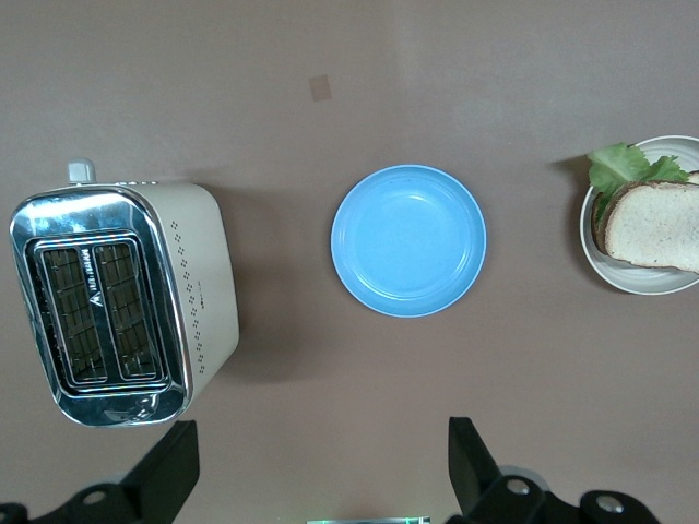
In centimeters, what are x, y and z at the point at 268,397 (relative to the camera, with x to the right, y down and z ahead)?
(-12.6, 19.5, 62.7)

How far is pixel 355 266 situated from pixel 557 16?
39.2 cm

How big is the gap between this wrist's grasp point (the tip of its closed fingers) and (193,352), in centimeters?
31.8

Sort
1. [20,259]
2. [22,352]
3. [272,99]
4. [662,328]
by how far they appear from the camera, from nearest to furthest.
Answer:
1. [20,259]
2. [272,99]
3. [662,328]
4. [22,352]

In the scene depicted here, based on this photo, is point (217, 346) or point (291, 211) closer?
point (217, 346)

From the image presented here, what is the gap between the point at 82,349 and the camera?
431 millimetres

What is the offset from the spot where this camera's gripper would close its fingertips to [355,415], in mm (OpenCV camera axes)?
(14, 158, 462)

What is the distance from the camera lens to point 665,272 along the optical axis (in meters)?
0.552

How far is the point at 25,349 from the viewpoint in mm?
629

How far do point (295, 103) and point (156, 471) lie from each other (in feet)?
1.634

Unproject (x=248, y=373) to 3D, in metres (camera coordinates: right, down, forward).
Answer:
(-0.153, 0.157, 0.620)

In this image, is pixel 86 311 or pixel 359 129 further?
pixel 359 129

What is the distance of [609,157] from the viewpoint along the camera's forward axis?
0.485 m

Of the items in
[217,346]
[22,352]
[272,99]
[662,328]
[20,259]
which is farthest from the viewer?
[22,352]

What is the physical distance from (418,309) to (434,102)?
26.9cm

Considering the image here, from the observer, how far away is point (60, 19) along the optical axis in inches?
20.91

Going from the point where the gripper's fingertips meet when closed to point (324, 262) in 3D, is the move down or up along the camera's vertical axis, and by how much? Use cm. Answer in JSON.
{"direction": "up", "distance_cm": 6.8}

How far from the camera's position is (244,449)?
647 millimetres

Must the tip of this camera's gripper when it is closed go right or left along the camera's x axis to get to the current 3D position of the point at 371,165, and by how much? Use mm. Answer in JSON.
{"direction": "right", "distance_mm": 35}

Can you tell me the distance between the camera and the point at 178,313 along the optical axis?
41.8 centimetres

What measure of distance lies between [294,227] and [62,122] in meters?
0.337

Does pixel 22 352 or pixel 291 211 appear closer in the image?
pixel 291 211

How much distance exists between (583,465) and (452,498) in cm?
20.1

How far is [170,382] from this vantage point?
429 mm

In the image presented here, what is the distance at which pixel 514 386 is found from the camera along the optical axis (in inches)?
23.80

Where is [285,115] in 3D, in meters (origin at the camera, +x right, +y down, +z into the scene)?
(-0.086, -0.195, 0.542)

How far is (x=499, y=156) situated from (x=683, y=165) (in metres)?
0.229
